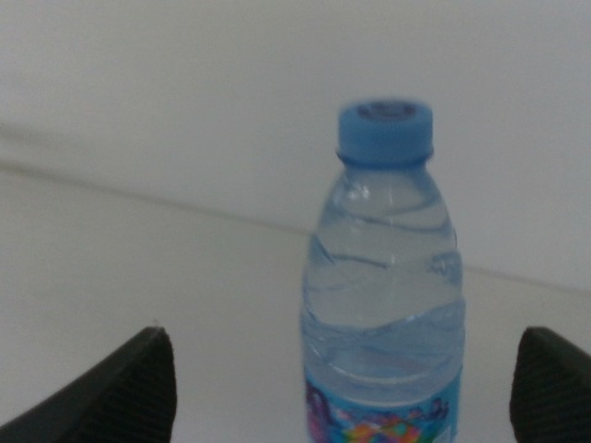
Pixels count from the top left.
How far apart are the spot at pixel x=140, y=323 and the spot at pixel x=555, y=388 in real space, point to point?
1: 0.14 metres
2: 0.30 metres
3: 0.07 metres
2
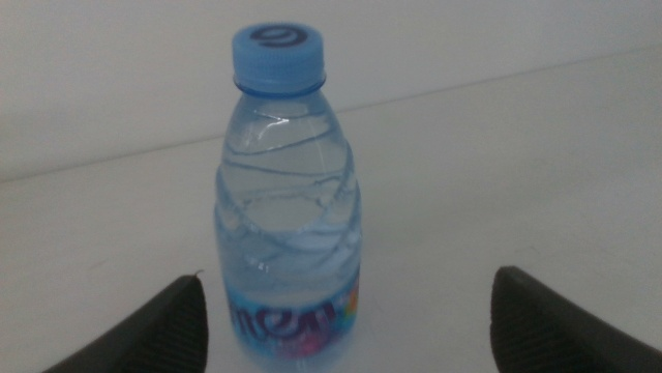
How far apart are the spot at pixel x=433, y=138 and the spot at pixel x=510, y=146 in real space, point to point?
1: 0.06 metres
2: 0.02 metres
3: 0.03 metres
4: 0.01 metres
1
